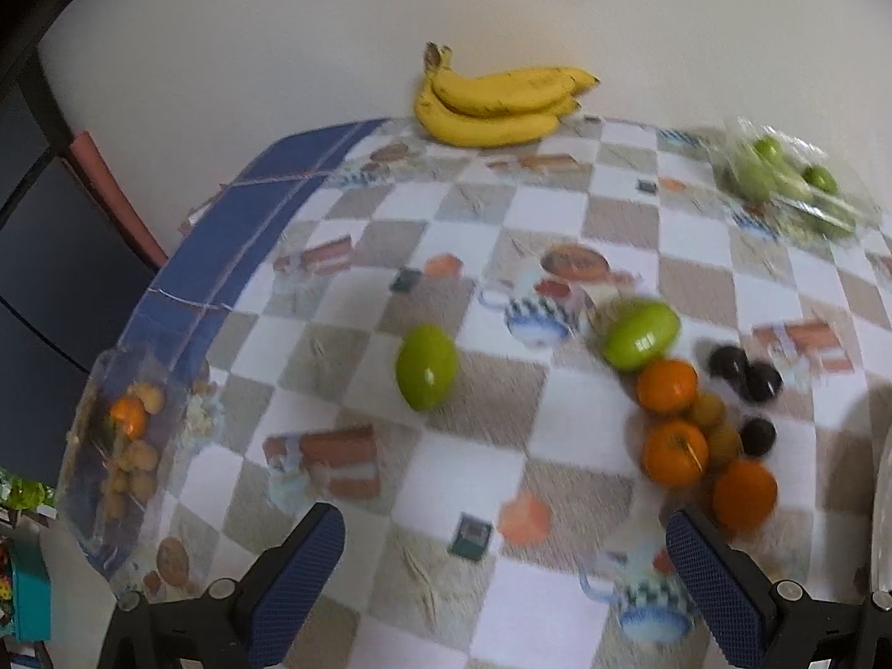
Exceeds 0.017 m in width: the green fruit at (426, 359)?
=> yes
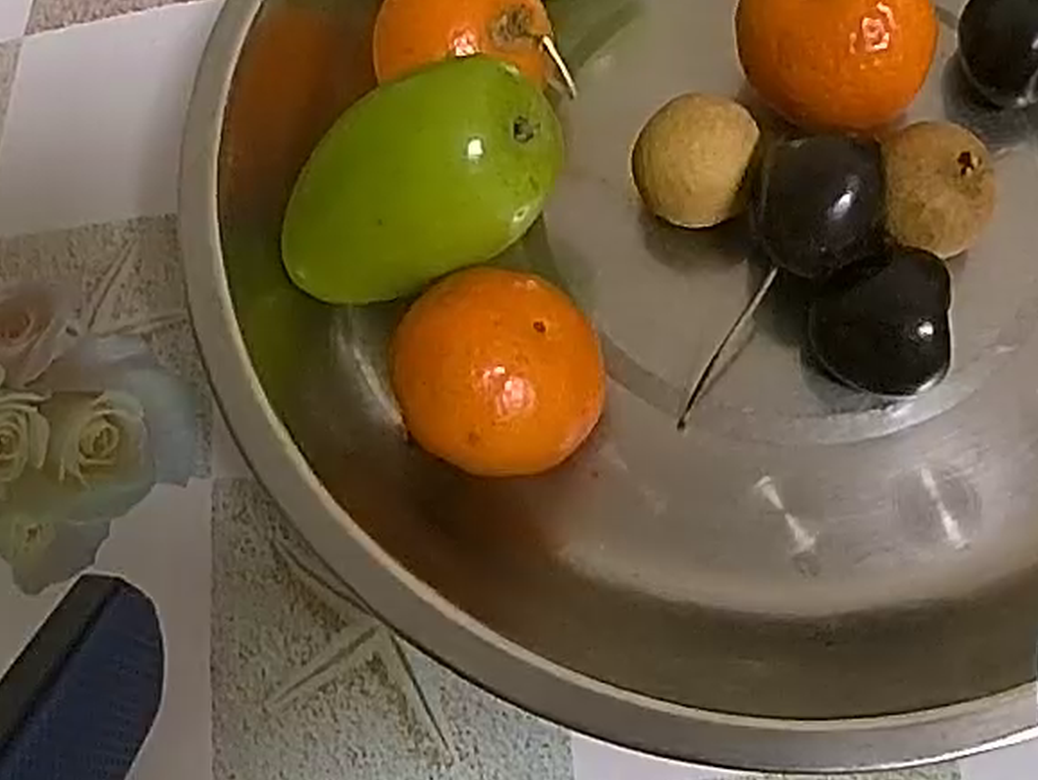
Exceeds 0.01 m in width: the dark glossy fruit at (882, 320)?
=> yes
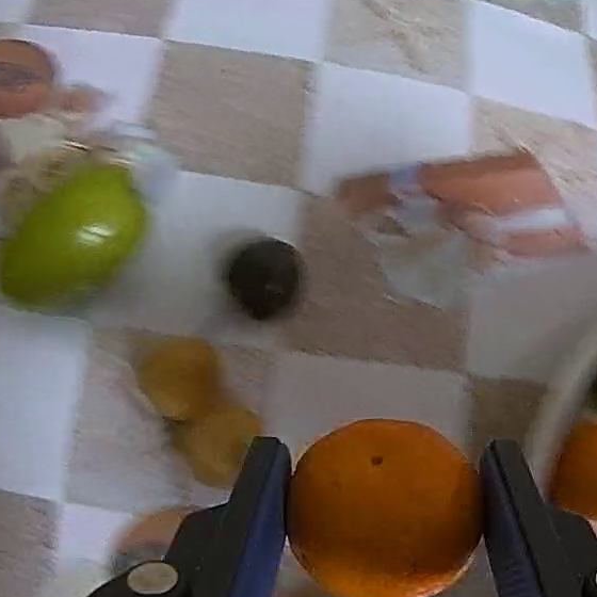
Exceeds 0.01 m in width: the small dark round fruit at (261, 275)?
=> yes
